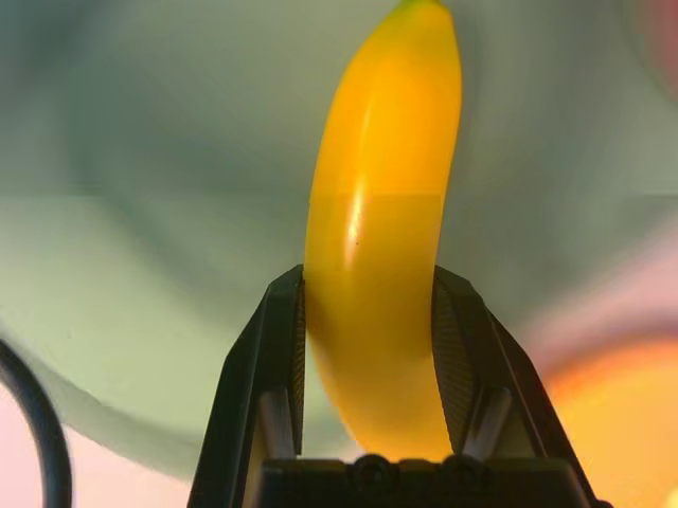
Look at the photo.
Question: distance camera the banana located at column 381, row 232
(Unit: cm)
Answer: Roughly 10.4 cm.

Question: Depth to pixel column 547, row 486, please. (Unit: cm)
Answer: Roughly 6.0 cm.

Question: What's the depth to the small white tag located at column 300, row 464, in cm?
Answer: Not found.

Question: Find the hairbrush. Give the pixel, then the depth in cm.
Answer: Can't see any hairbrush.

